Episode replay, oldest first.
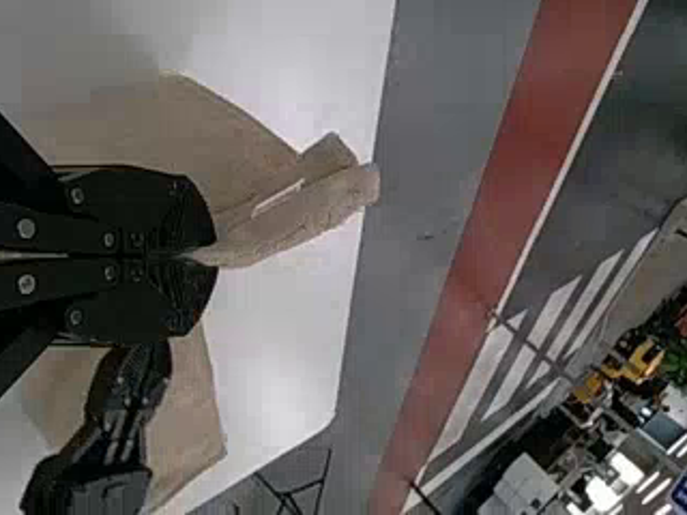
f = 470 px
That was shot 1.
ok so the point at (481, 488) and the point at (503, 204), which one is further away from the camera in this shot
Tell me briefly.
The point at (481, 488) is the more distant one.
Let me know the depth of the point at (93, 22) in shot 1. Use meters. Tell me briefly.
It's 0.31 meters away.
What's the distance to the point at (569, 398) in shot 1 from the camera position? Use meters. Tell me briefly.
It's roughly 8.53 meters from the lens.
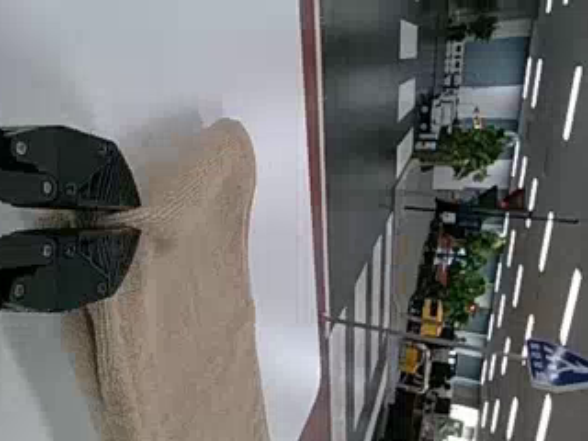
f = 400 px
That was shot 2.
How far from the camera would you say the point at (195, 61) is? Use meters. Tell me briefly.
The point at (195, 61) sits about 0.30 meters away.
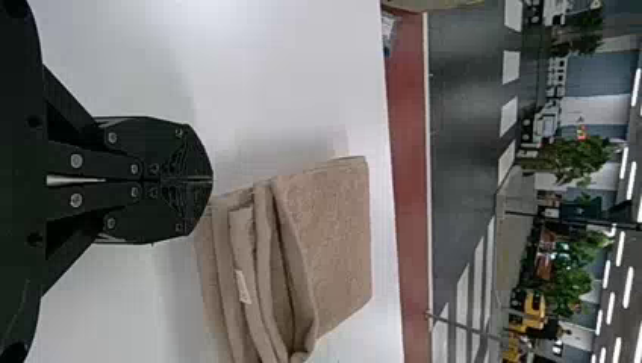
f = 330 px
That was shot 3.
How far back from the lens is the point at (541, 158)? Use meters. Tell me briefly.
Its depth is about 7.65 meters.
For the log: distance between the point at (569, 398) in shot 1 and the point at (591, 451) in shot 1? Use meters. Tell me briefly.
Just about 2.46 meters.
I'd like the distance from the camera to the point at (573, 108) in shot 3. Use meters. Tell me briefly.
Estimated at 12.22 meters.
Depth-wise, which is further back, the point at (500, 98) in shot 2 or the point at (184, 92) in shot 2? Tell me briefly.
The point at (500, 98) in shot 2 is the farther one.
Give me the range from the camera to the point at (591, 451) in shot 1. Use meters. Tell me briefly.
About 9.92 meters.
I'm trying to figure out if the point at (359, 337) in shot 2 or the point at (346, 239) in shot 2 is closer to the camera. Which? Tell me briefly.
The point at (346, 239) in shot 2 is closer to the camera.
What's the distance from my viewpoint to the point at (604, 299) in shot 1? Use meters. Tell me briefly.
It's about 5.99 meters away.
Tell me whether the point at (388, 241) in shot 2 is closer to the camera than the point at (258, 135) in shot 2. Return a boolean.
false
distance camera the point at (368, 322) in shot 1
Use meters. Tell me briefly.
Somewhere near 2.46 meters.
